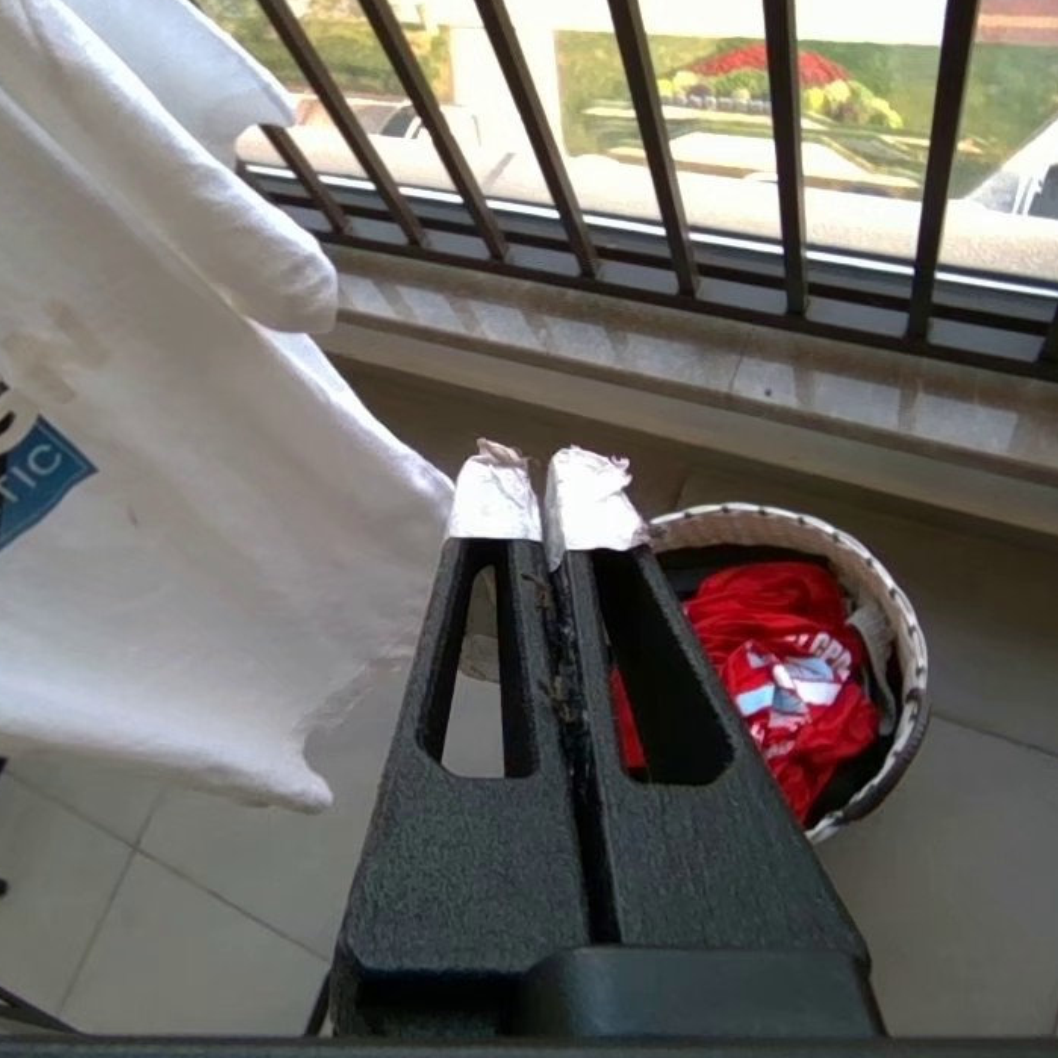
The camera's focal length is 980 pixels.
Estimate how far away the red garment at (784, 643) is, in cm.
96.7
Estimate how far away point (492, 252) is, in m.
1.234
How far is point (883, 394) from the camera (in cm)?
106.6
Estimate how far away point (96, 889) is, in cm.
145.7
